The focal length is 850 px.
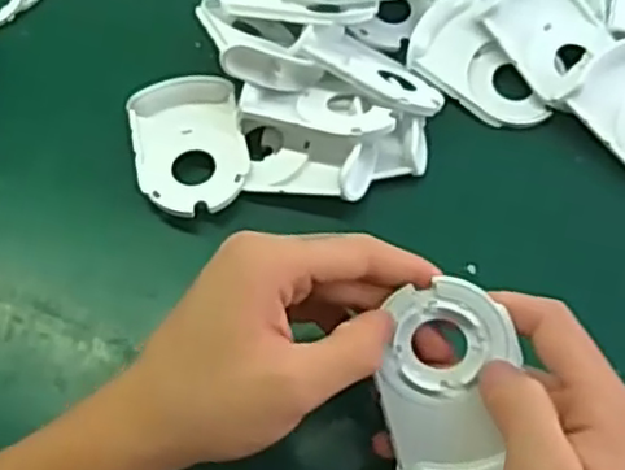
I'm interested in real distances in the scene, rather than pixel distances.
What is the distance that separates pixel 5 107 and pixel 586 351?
1.108ft

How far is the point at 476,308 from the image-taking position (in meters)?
0.332

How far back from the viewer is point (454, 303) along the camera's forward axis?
0.333m

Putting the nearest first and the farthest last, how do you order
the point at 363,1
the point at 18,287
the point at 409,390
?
the point at 409,390 < the point at 18,287 < the point at 363,1

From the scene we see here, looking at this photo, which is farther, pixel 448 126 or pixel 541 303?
pixel 448 126

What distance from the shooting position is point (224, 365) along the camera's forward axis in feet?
0.991

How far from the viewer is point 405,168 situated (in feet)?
1.451

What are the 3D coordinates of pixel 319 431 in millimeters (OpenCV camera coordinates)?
(3, 87, 379)

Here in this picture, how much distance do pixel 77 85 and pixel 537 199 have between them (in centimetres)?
26.8

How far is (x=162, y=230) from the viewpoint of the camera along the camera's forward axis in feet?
1.446

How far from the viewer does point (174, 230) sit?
1.448ft

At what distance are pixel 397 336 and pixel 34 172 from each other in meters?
0.233

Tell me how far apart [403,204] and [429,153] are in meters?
0.032

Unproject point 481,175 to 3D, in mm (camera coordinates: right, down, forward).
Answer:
(89, -31, 458)

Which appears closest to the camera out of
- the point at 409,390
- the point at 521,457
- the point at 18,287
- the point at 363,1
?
the point at 521,457

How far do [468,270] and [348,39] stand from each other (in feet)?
0.501

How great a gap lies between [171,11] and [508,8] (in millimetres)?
213

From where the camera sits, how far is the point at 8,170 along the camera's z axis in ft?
1.500

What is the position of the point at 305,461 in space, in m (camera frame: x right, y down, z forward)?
(-0.003, 0.099, 0.374)

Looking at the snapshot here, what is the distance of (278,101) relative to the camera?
44.6cm

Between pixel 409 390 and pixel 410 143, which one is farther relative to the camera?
pixel 410 143

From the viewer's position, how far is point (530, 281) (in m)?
0.432

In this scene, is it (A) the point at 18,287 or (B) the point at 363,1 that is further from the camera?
(B) the point at 363,1
